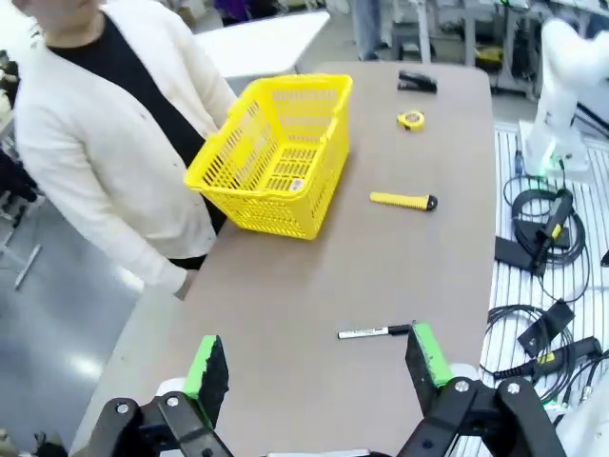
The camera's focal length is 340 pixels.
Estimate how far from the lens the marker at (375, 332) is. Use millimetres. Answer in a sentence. The distance from the camera to the marker at (375, 332) is 576 mm.
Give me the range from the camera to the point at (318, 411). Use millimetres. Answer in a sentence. Along the camera's viewing axis, the point at (318, 411) is 525 mm out.
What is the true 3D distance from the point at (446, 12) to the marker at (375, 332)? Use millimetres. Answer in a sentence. The distance of the point at (446, 12) from the marker at (375, 332) is about 3166 mm.
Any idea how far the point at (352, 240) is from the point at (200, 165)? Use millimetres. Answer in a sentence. Between the point at (352, 240) and the point at (200, 165), the distance is 341 mm.
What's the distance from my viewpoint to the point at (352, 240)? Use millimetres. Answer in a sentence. The camera's distance to the point at (352, 240) comes out to 692 mm.
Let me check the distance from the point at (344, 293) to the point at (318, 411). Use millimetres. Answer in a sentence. The segment joining the point at (344, 293) and the point at (318, 411) has a length of 222 mm.
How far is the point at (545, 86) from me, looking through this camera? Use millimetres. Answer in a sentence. From where the picture was taken, the point at (545, 86) is about 674 mm away.
